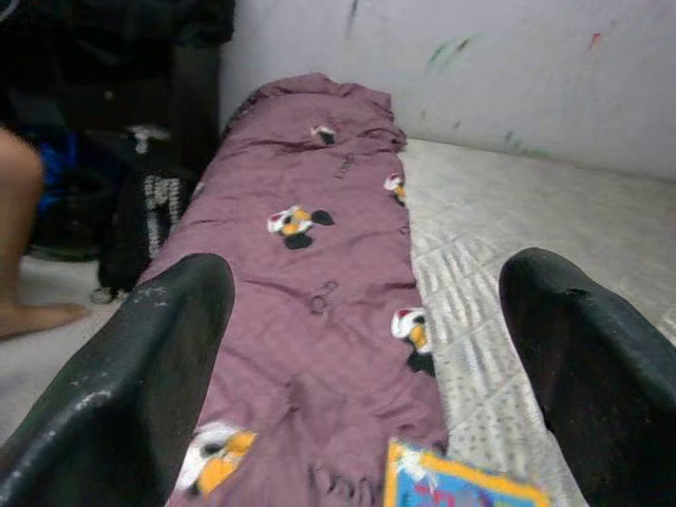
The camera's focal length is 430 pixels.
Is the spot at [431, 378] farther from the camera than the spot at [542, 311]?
Yes
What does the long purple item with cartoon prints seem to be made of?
It seems to be made of soft fabric.
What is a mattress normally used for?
Sleeping or lying on
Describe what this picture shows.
Between two black gripper fingers, a long purple cloth item with cartoon prints lies on a pale quilted surface beside a marked wall, with a colourful flat item at the bottom edge and a person's bare leg at the left.
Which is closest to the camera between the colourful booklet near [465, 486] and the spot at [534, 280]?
The spot at [534, 280]
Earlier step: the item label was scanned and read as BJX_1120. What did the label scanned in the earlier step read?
BJX_1120
